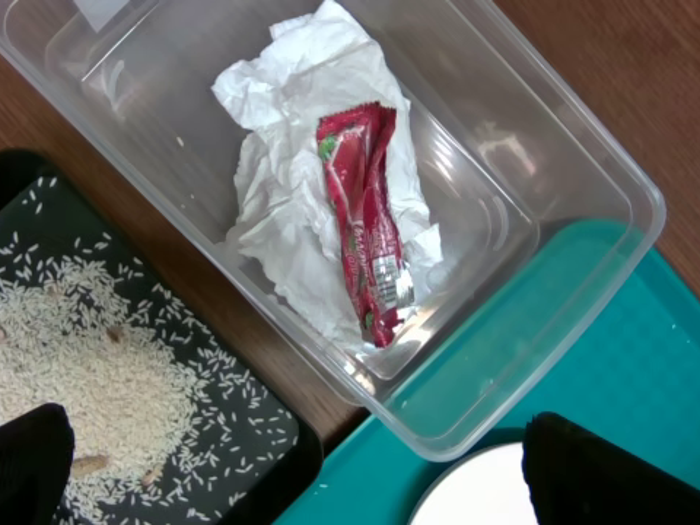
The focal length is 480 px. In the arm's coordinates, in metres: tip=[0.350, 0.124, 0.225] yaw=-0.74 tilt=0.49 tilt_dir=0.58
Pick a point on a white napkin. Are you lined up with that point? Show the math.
White napkin: at (320, 73)
Going straight down, the gripper lands at: (254, 317)
Error right in the image ≈ 0.037 m
Error up in the image ≈ 0.153 m
Image right, in the arm's axes = (cos(yaw), sin(yaw)) = (cos(-0.74), sin(-0.74)) = (0.738, -0.674)
Image up, in the arm's axes = (-sin(yaw), cos(yaw)) = (0.674, 0.738)
Move = error right · image right + error up · image up = 0.037 · (0.738, -0.674) + 0.153 · (0.674, 0.738) = (0.130, 0.088) m
New position = tip + move = (0.350, 0.124) + (0.130, 0.088) = (0.480, 0.212) m
Length of the move = √(0.130² + 0.088²) = 0.157 m
Lined up (within 0.02 m)? 0.157 ≥ 0.02, so no
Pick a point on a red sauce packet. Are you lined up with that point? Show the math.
Red sauce packet: at (355, 131)
Going straight down, the gripper lands at: (254, 317)
Error right in the image ≈ 0.055 m
Error up in the image ≈ 0.112 m
Image right, in the arm's axes = (cos(yaw), sin(yaw)) = (cos(-0.74), sin(-0.74)) = (0.738, -0.674)
Image up, in the arm's axes = (-sin(yaw), cos(yaw)) = (0.674, 0.738)
Move = error right · image right + error up · image up = 0.055 · (0.738, -0.674) + 0.112 · (0.674, 0.738) = (0.116, 0.046) m
New position = tip + move = (0.350, 0.124) + (0.116, 0.046) = (0.466, 0.170) m
Length of the move = √(0.116² + 0.046²) = 0.125 m
Lined up (within 0.02 m)? 0.125 ≥ 0.02, so no
